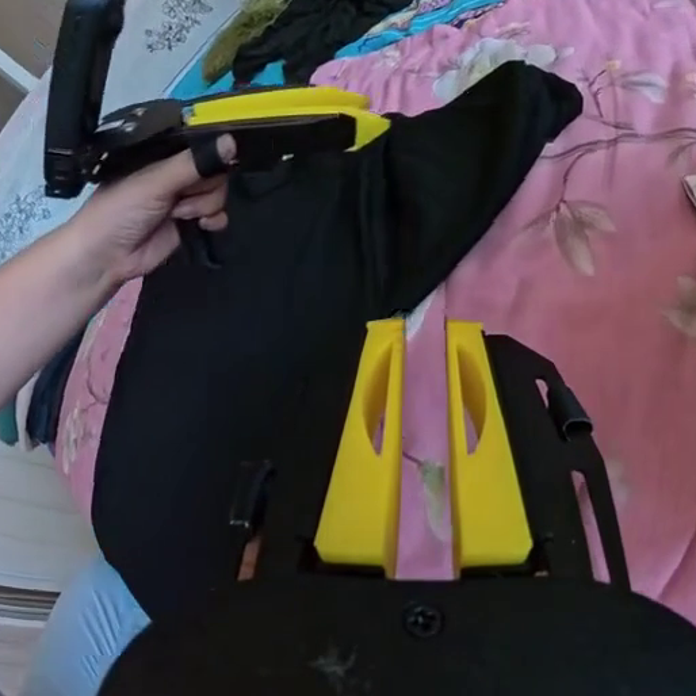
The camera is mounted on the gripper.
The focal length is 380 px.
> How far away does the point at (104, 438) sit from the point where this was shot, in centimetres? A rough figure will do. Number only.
49
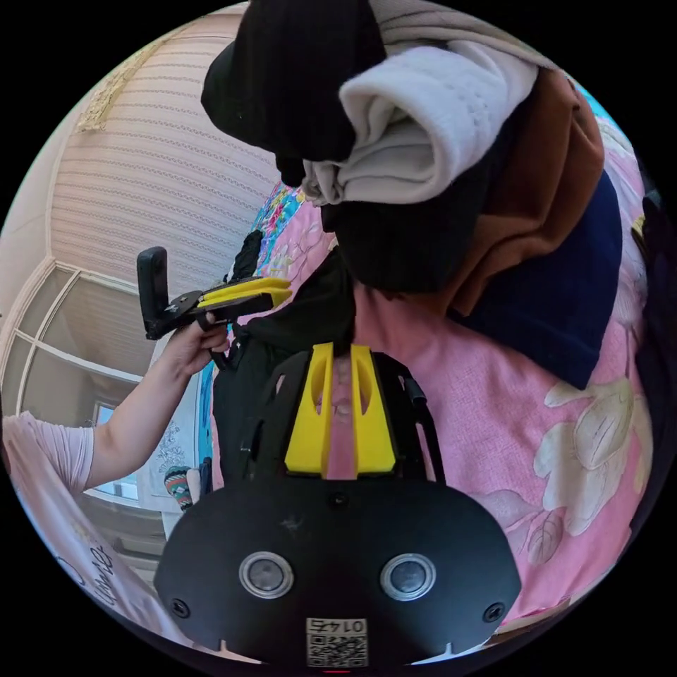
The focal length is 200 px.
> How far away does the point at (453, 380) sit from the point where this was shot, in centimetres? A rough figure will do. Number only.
11
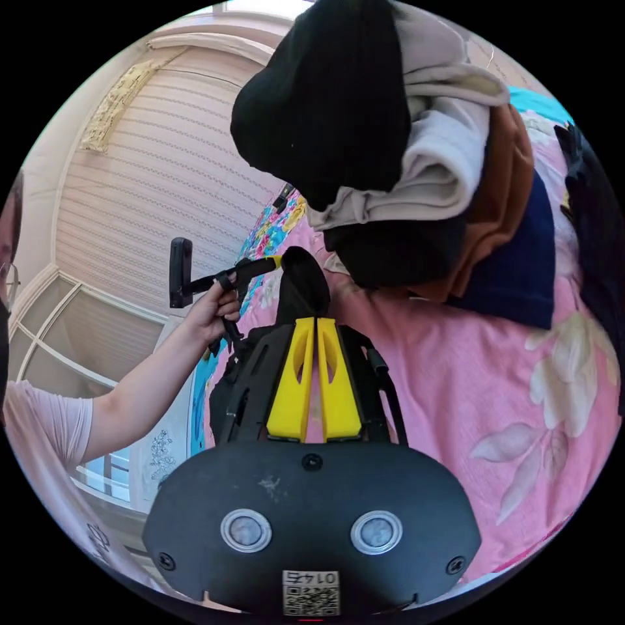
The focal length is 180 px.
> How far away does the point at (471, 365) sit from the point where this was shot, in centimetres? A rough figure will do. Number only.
10
